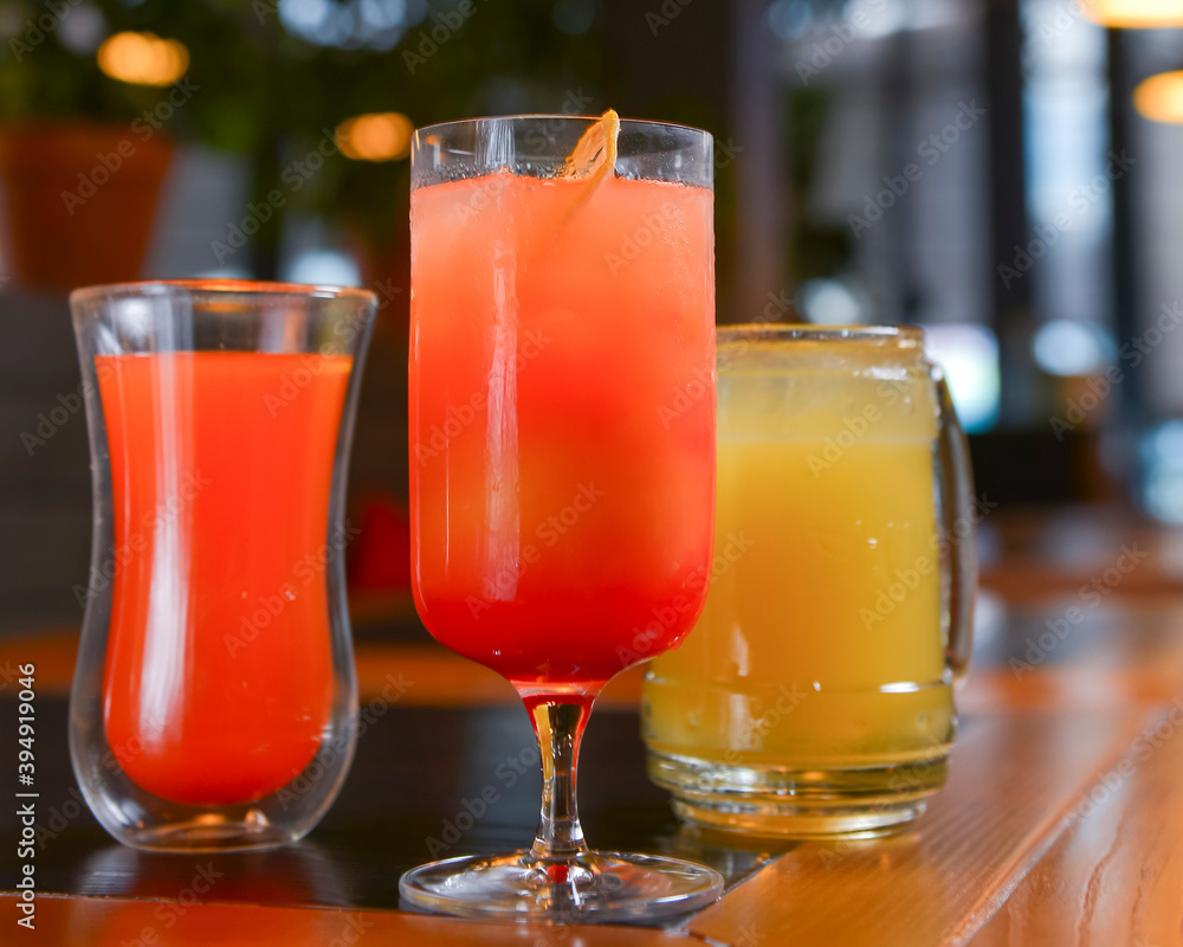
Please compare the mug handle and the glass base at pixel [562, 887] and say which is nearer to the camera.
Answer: The glass base
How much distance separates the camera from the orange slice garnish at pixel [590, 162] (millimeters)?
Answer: 529 millimeters
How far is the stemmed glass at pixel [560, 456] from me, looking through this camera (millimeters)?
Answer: 522 millimeters
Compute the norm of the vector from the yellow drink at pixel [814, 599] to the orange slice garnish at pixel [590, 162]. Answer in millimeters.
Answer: 125 millimeters
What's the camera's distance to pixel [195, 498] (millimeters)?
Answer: 573 millimeters
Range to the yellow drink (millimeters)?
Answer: 575 millimeters
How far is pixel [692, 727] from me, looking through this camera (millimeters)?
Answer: 583 millimeters
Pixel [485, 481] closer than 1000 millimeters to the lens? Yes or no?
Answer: Yes
